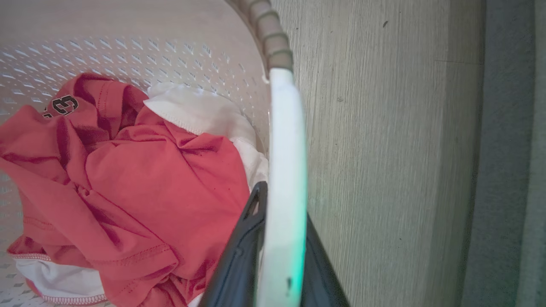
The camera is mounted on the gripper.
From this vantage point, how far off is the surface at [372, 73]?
~21 cm
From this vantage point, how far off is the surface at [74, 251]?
~17 cm
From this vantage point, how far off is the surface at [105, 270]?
~16 cm
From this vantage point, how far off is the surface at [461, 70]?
~19 cm
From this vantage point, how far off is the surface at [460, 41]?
~19 cm
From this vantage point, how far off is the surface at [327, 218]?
~20 cm
